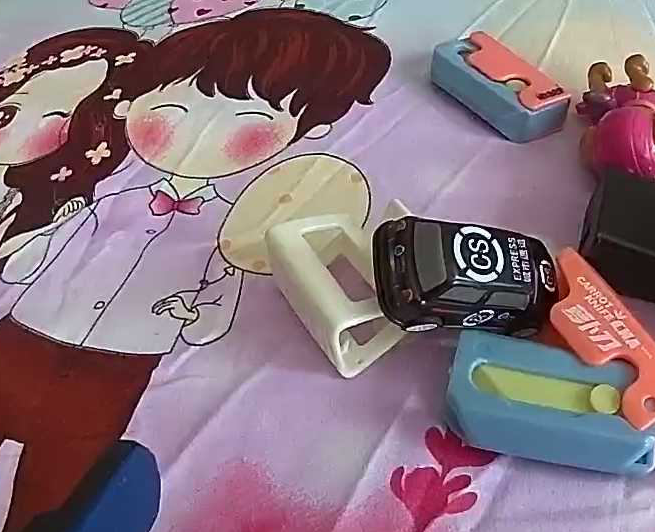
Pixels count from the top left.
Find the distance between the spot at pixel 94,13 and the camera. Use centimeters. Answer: approximately 38 cm
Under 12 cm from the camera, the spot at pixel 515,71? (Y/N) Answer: N
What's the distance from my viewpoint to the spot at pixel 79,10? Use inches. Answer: approximately 15 in
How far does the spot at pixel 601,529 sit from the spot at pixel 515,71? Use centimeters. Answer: approximately 21 cm
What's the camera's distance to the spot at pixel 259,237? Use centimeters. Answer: approximately 25 cm
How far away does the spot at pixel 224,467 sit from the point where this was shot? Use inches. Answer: approximately 7 in
